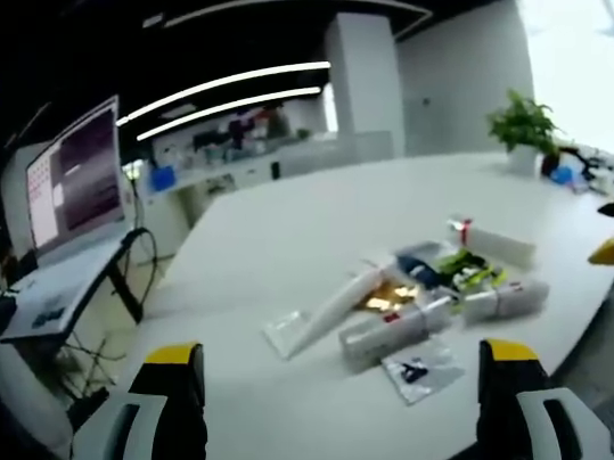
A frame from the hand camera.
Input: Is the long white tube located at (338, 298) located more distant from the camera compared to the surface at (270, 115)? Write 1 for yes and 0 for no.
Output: 0
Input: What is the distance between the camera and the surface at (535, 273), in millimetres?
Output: I'd estimate 226mm.
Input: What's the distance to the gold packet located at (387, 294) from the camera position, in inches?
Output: Close to 11.0in.
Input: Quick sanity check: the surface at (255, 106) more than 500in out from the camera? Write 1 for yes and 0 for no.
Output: 0
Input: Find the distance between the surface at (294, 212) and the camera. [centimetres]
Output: The camera is 64.4cm from the surface at (294, 212).
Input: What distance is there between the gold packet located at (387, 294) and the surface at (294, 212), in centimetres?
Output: Somewhere around 40.8cm.
